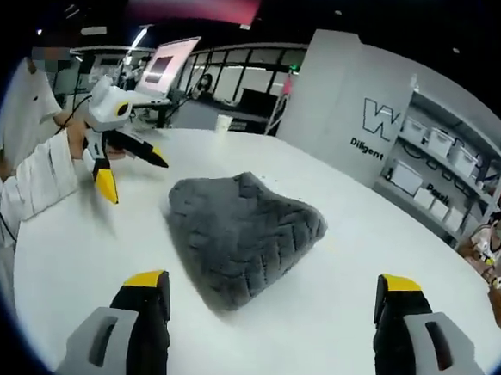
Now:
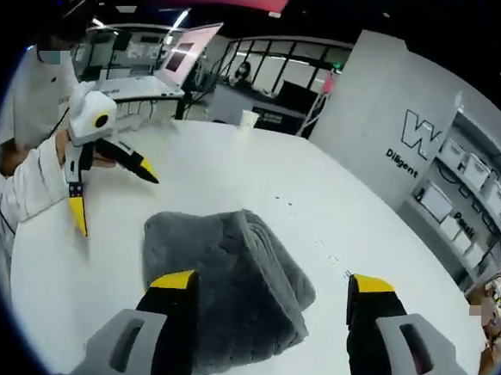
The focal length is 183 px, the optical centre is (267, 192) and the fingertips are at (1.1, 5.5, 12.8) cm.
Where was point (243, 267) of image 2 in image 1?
[261, 203]
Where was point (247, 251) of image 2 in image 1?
[262, 193]
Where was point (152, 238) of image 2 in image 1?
[183, 196]
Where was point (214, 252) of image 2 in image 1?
[236, 200]
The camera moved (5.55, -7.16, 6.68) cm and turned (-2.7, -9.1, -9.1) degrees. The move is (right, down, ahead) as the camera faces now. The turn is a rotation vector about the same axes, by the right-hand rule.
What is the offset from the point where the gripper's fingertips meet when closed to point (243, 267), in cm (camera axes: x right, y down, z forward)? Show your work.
Match in image 1: (261, 203)
Lens distortion: too large to triangulate
Depth ≈ 17.1 cm
Right of the camera ≈ -2.4 cm
Down from the camera ≈ 7.5 cm
Offset = (right, down, depth) − fingertips = (-2.4, 7.5, 17.1) − (1.1, 5.5, 12.8) = (-3.5, 2.0, 4.3) cm
If I closed now, would that point be between the fingertips? no
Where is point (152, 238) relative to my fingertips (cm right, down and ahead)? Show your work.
Match in image 1: (183, 196)
Lens distortion: too large to triangulate
Depth ≈ 17.5 cm
Right of the camera ≈ -13.1 cm
Down from the camera ≈ 5.3 cm
Offset = (right, down, depth) − fingertips = (-13.1, 5.3, 17.5) − (1.1, 5.5, 12.8) = (-14.2, -0.2, 4.7) cm
If I closed now, would that point be between the fingertips? no
